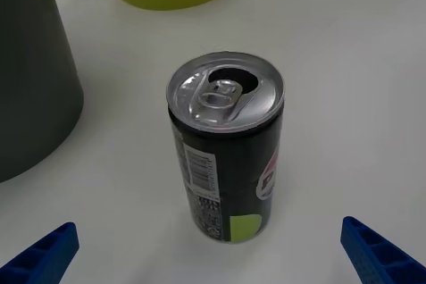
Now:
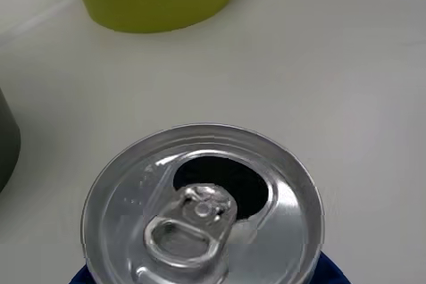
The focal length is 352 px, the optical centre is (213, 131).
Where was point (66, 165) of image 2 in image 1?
[120, 106]
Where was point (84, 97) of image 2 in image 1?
[125, 59]
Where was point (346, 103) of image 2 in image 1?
[328, 57]
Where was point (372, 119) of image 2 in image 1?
[347, 68]
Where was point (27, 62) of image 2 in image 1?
[74, 35]
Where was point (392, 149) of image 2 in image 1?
[360, 87]
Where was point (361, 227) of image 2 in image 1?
[335, 136]
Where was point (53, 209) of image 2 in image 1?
[115, 134]
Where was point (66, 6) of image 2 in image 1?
out of view
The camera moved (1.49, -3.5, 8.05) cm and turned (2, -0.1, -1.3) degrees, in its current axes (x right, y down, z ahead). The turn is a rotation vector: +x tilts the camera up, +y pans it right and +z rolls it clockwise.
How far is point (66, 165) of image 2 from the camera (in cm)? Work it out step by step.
In image 1: (120, 106)
Lens distortion: small
Without the rotation = (120, 106) rotated by (-2, 0.1, 1.3) degrees = (121, 116)
Shift in x = 121 - 66 = 55 px
Pixels from centre = 121 - 213 = -92 px
Depth = (focal length · move right - pixels from centre · move ahead) / shift = (352 · 1.49 - (-92) · 8.05) / 55 = (524.48 - (-740.6)) / 55 = 1265.08 / 55 = 23.0 cm
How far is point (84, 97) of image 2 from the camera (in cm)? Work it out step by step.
In image 1: (125, 59)
Lens distortion: small
Without the rotation = (125, 59) rotated by (-2, 0.1, 1.3) degrees = (128, 70)
Shift in x = 128 - 84 = 44 px
Pixels from centre = 128 - 213 = -85 px
Depth = (focal length · move right - pixels from centre · move ahead) / shift = (352 · 1.49 - (-85) · 8.05) / 44 = (524.48 - (-684.25)) / 44 = 1208.73 / 44 = 27.5 cm
